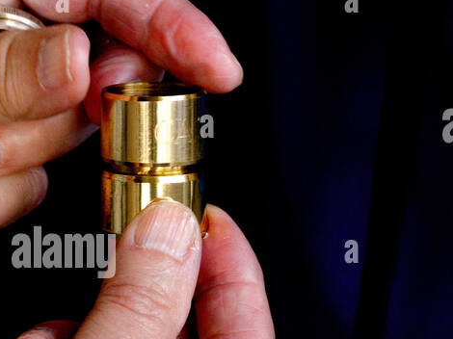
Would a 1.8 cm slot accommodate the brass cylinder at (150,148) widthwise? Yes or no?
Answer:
no
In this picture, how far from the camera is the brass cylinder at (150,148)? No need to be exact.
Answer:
39 cm
